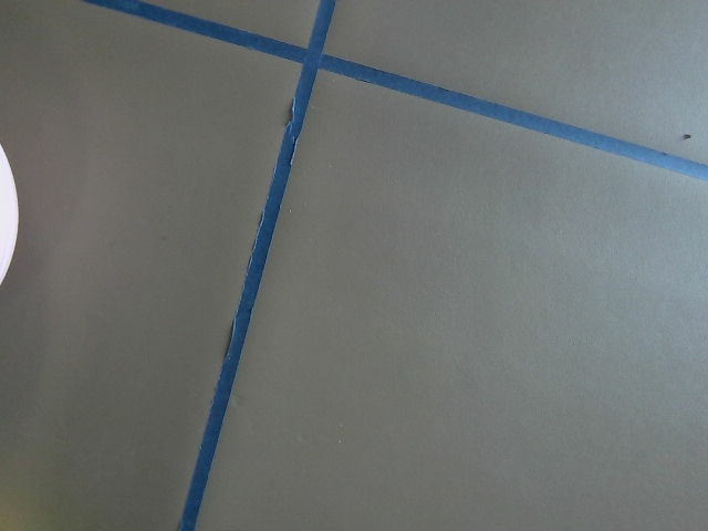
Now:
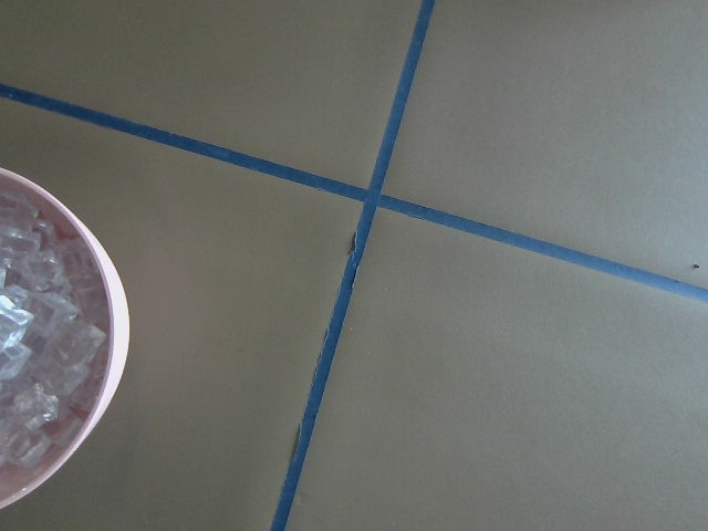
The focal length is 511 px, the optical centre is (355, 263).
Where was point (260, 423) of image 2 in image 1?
[188, 319]
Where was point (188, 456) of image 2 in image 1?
[108, 357]
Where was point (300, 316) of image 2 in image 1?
[230, 198]
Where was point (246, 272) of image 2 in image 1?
[165, 148]
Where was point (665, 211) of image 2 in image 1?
[654, 73]
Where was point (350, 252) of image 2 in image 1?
[287, 123]
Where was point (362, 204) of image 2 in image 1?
[300, 65]
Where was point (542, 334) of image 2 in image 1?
[510, 216]
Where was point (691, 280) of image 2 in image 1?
[682, 152]
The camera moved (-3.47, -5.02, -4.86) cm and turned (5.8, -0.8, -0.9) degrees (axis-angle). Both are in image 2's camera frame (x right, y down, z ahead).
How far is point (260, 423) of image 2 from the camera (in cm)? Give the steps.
In image 1: (188, 319)
Lens distortion: small
Corrected for the turn = (188, 319) rotated by (-5.8, 0.8, 0.9) degrees = (192, 369)
Shift in x = 192 - 260 = -68 px
Pixels from centre = 192 - 355 = -163 px
Depth = (focal length × move right - pixels from centre × move ahead) / shift = (511 × (-3.47) - (-163) × (-4.86)) / (-68) = (-1773.17 - 792.18) / (-68) = -2565.35 / (-68) = 37.7 cm
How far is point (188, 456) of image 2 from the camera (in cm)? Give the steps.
In image 1: (108, 357)
Lens distortion: small
Corrected for the turn = (108, 357) rotated by (-5.8, 0.8, 0.9) degrees = (109, 407)
Shift in x = 109 - 188 = -79 px
Pixels from centre = 109 - 355 = -246 px
Depth = (focal length × move right - pixels from centre × move ahead) / shift = (511 × (-3.47) - (-246) × (-4.86)) / (-79) = (-1773.17 - 1195.56) / (-79) = -2968.73 / (-79) = 37.6 cm
